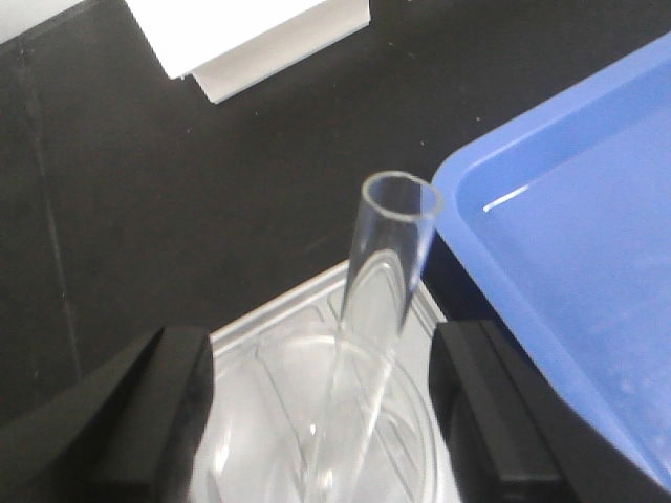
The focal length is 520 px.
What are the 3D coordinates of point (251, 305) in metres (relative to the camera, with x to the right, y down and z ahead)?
(-0.041, 0.044, 0.289)

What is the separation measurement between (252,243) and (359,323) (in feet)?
0.586

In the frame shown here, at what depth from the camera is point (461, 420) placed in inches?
3.42

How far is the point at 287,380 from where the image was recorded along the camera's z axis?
0.262m

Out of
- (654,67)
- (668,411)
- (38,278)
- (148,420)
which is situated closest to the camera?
(148,420)

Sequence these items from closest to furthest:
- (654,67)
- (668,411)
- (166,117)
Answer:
(668,411) → (654,67) → (166,117)

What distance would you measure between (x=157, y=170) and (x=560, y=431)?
0.326 meters

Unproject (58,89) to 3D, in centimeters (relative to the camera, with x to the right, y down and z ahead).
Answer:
(-21.9, -11.4, 42.8)

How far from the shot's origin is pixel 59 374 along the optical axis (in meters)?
0.298

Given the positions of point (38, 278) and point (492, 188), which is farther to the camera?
point (38, 278)

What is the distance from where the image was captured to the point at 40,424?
0.071m

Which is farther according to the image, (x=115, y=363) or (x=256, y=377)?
(x=256, y=377)

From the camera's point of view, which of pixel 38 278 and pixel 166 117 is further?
pixel 166 117

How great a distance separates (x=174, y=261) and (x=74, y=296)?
6.7 cm

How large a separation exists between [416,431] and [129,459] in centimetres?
18.3

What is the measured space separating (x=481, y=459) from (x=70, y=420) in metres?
0.059

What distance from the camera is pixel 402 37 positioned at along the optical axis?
361mm

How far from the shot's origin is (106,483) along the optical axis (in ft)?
0.221

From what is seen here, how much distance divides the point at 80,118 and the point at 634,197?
381mm

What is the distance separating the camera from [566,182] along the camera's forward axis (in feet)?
0.904

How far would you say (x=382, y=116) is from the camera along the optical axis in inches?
13.03

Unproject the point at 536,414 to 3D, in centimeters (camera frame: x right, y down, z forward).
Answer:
(3.3, 2.9, 8.0)

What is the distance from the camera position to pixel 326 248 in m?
0.294
